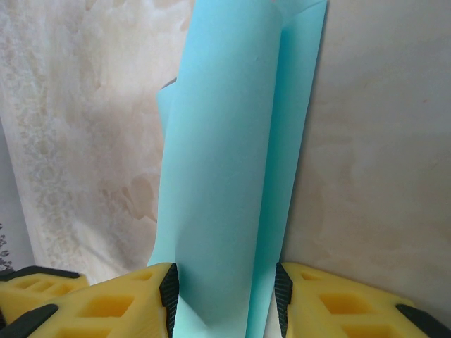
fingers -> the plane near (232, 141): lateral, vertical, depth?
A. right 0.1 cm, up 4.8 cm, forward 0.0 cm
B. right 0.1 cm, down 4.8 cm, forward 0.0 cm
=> A
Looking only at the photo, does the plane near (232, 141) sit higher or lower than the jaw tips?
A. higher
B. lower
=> A
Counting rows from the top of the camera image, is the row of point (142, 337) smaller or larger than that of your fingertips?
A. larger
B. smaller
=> A
